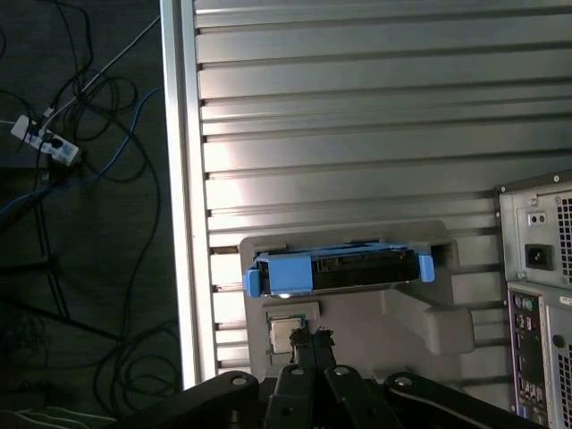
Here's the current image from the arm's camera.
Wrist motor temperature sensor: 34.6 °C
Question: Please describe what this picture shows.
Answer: The picture shows a black gripper above a grey fixture holding a blue and black component and a small square chip-like part on a ridged metal surface, with computer equipment to the right and tangled cables on the dark floor to the left.

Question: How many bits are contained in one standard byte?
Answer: Eight bits.

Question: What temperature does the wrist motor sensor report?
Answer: The wrist motor sensor reports a temperature of 34.6 °C.

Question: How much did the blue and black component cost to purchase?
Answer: The price of the component cannot be determined from the photo.

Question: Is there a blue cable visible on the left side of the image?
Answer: Yes, a blue cable is visible on the left side.

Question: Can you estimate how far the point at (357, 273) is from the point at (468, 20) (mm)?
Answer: 337

